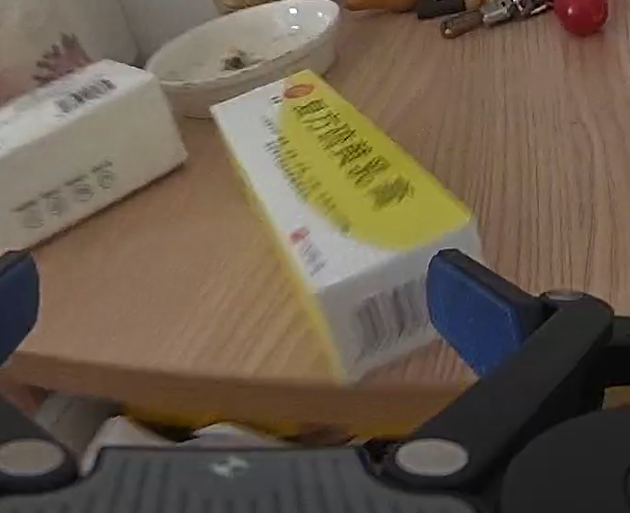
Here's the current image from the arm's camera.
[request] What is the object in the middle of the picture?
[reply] It is a cardboard box with Chinese writing on it.
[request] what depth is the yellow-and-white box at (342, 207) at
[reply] 216 mm.
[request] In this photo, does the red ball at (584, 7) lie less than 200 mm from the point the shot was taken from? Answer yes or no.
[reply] No.
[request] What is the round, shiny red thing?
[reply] It looks like a small red ball, or possibly a round fruit.
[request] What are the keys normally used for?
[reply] Opening locks
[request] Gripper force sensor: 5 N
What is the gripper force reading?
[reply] The gripper force sensor reads 5 N.
